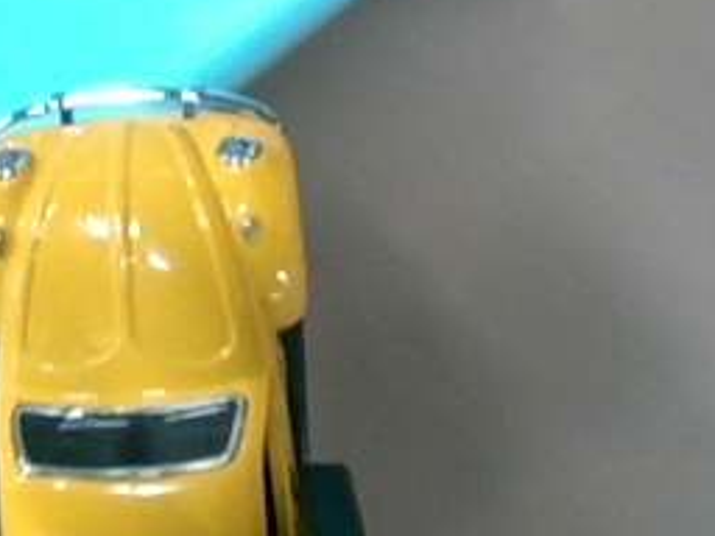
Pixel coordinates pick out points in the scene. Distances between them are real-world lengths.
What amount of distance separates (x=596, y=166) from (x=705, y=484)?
9.8cm

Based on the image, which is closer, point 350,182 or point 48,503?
point 48,503

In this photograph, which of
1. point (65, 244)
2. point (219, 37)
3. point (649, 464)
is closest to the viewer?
point (65, 244)

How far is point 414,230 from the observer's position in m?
0.313

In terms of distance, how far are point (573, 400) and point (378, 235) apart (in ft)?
0.241

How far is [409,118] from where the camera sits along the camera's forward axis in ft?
0.999

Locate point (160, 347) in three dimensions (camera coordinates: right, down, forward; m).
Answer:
(-0.025, 0.010, 0.135)

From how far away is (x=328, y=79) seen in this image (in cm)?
30.1

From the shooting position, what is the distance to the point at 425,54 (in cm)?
30.0

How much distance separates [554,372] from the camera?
1.061 ft

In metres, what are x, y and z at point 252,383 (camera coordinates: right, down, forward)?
(-0.014, 0.015, 0.141)

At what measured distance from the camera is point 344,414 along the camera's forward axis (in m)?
0.327

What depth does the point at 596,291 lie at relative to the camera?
0.317 metres

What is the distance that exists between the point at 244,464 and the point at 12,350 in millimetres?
33

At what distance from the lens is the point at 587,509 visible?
33.4 centimetres

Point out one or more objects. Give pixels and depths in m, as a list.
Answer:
- car (141, 431): 0.136 m

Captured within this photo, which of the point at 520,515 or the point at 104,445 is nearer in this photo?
the point at 104,445
